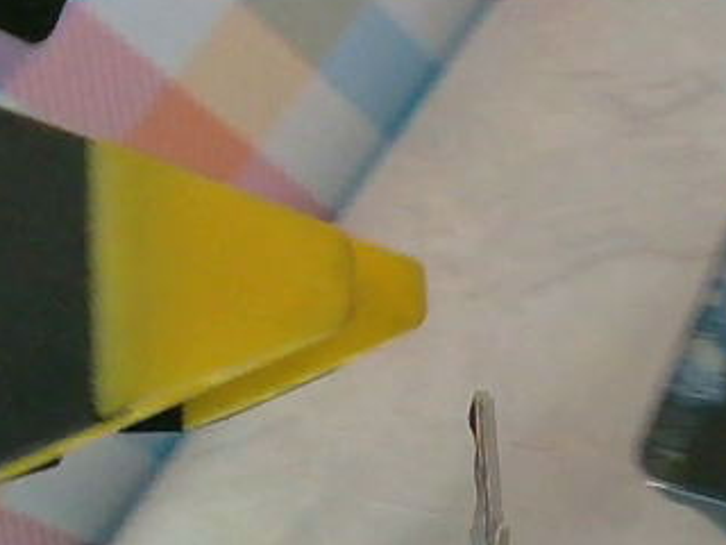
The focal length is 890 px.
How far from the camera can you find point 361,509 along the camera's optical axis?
512 mm

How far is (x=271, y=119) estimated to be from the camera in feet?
2.574

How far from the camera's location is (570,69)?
0.626 meters

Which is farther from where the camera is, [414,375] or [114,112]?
[114,112]

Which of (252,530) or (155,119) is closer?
(252,530)

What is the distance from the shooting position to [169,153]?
75.2 centimetres

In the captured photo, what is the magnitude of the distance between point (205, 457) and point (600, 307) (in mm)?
354

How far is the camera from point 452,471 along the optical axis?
0.474m

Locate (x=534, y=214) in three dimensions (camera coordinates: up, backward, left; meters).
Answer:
(0.036, -0.555, -0.108)

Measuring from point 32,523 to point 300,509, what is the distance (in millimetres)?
303

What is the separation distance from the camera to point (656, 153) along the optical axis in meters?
0.500

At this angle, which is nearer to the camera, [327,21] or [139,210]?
[139,210]

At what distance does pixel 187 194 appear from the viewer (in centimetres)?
12.2

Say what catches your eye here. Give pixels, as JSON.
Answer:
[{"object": "key", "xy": [484, 484]}]

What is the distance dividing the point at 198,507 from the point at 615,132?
389 mm

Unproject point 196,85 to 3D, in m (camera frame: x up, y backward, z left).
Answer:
(0.151, -0.752, 0.132)

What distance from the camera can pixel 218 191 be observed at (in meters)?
0.124

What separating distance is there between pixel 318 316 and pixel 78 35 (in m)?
0.640
